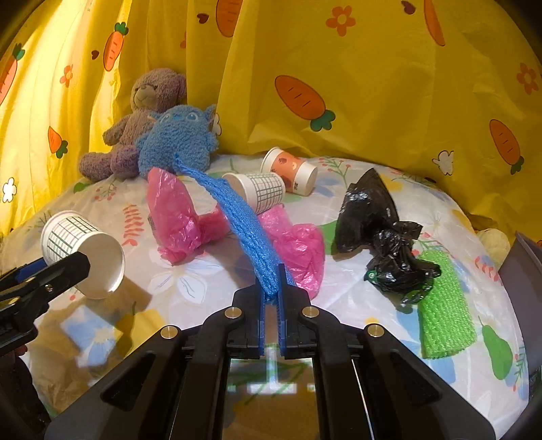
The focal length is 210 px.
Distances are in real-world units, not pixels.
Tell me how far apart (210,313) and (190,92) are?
517 millimetres

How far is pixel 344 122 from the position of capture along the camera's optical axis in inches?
16.28

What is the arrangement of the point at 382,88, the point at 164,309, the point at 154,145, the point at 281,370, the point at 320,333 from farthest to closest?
the point at 154,145
the point at 382,88
the point at 164,309
the point at 281,370
the point at 320,333

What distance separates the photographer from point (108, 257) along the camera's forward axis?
12.1 cm

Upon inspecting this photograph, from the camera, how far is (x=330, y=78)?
0.368 meters

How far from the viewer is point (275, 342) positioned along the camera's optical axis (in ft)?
0.486

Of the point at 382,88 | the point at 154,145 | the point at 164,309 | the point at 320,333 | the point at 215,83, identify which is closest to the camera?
the point at 320,333

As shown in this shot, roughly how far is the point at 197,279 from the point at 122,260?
0.282ft

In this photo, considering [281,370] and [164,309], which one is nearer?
[281,370]

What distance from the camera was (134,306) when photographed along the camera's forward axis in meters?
0.166

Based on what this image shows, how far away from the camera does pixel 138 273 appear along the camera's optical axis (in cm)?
20.2

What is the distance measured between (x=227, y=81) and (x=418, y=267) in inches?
17.65

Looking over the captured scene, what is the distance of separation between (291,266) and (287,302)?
0.096 m

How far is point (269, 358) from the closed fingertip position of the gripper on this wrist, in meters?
0.070

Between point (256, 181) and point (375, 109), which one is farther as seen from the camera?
point (375, 109)

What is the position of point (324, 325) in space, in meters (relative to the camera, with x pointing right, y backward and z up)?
(0.021, -0.070, -0.039)

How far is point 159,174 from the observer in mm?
194

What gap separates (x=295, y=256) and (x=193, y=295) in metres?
0.107

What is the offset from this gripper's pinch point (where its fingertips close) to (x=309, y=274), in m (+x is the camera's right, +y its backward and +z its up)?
(0.035, -0.054, -0.012)

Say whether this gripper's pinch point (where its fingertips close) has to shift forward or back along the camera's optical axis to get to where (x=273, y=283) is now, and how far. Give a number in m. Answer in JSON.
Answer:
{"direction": "back", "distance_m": 0.023}

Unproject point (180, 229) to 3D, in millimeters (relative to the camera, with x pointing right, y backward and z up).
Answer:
(-95, -209, -9)

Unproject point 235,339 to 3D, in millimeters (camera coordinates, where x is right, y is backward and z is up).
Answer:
(-12, -68, -43)

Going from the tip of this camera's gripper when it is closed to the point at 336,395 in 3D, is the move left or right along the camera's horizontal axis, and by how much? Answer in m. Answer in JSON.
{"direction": "right", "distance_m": 0.017}

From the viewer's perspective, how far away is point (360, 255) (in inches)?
9.18

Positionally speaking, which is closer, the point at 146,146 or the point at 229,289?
the point at 229,289

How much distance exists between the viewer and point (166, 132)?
15.26 inches

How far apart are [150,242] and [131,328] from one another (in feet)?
0.422
